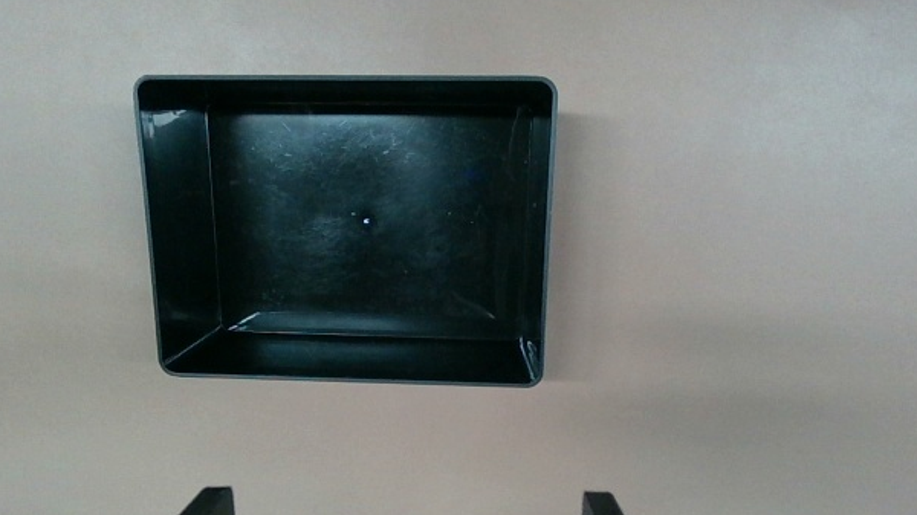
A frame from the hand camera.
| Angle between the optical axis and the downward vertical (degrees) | 9 |
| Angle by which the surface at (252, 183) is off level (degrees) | 1 |
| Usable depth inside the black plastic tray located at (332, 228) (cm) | 9.1 |
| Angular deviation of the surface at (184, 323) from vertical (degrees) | 5 |
